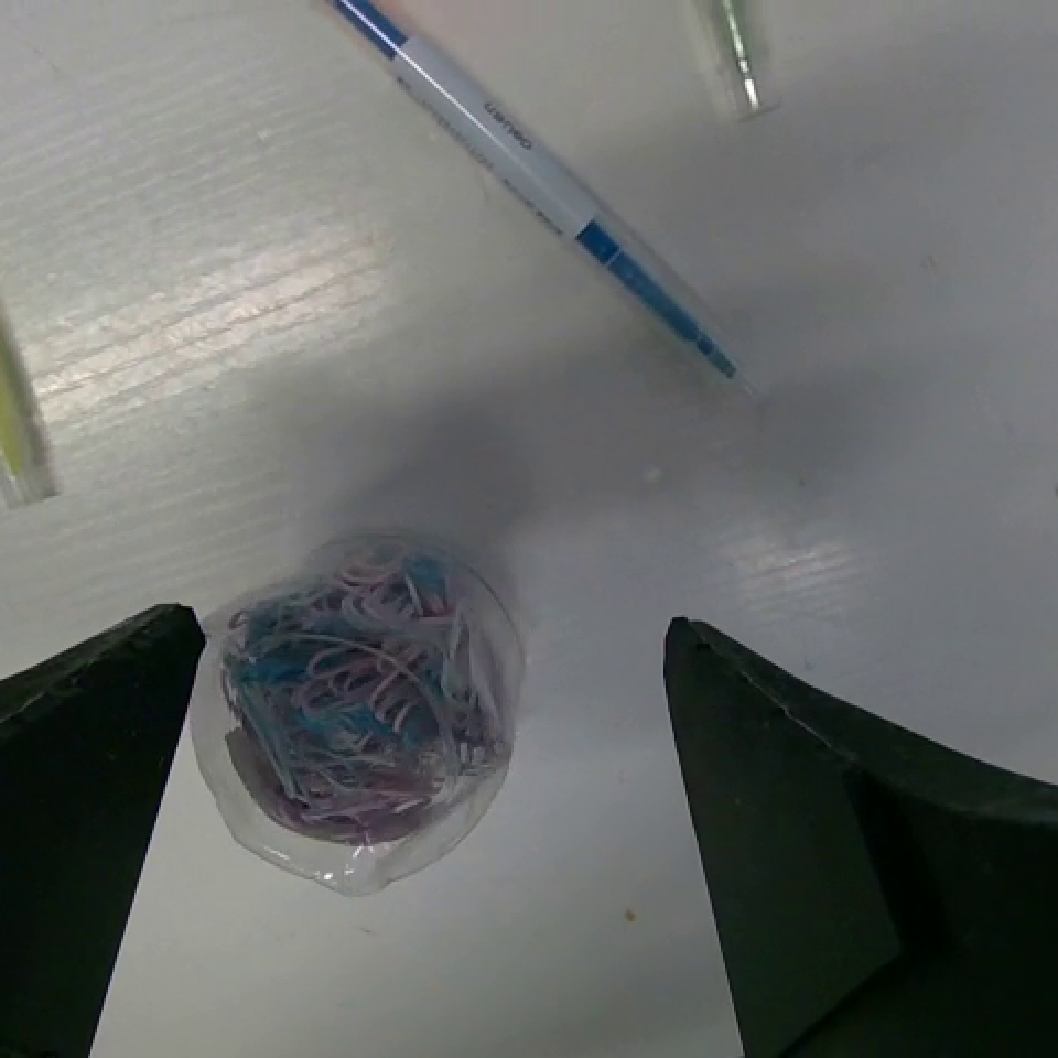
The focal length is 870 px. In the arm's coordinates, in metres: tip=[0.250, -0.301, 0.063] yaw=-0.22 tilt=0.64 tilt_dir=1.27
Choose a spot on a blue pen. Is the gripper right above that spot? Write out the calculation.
Blue pen: at (488, 131)
Going straight down, the gripper lands at: (424, 608)
Offset right in the image ≈ 0.014 m
Offset up in the image ≈ 0.089 m
Image right, in the arm's axes = (cos(yaw), sin(yaw)) = (cos(-0.22), sin(-0.22)) = (0.976, -0.218)
Image up, in the arm's axes = (-sin(yaw), cos(yaw)) = (0.218, 0.976)
Move = offset right · image right + offset up · image up = 0.014 · (0.976, -0.218) + 0.089 · (0.218, 0.976) = (0.033, 0.084) m
Goal = tip + move = (0.250, -0.301) + (0.033, 0.084) = (0.283, -0.217) m
Distance to move = √(0.033² + 0.084²) = 0.090 m
Lined up (within 0.02 m)? 0.090 ≥ 0.02, so no
